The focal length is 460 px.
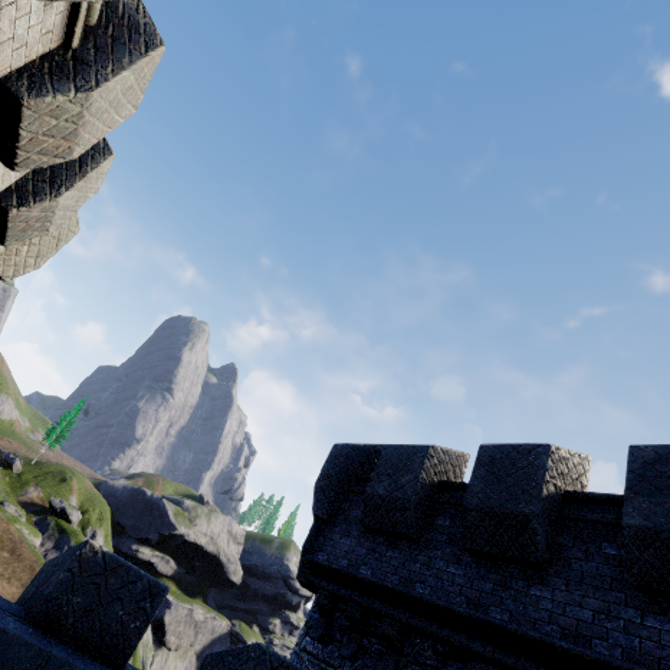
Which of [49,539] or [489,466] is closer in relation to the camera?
[489,466]

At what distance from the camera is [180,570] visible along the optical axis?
74.7 m

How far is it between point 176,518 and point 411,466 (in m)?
71.2

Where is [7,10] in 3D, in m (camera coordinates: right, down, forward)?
(-2.48, -2.46, 3.17)

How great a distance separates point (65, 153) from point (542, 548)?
8.30 metres

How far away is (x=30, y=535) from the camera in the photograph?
4630 cm

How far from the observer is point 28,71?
12.8 feet

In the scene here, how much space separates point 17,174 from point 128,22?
2625 mm

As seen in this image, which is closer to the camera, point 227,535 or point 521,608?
point 521,608

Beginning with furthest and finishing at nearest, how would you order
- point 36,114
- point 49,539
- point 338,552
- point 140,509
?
1. point 140,509
2. point 49,539
3. point 338,552
4. point 36,114

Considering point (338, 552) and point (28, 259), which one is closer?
point (28, 259)

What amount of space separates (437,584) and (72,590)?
563 cm

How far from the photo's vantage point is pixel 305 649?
10.0 metres

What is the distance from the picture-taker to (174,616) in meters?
68.1

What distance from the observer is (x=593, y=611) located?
646cm

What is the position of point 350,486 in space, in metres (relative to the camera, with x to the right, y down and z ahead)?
(0.33, 3.59, 11.49)

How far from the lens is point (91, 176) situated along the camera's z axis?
21.4ft

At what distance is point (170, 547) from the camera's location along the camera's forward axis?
71705 millimetres

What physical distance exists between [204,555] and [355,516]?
247 feet

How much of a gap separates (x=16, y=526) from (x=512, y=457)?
169 feet

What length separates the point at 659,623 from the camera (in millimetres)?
5920

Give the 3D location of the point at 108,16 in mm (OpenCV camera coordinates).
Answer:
(-2387, -3359, 4457)

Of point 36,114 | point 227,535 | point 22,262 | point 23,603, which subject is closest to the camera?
point 36,114
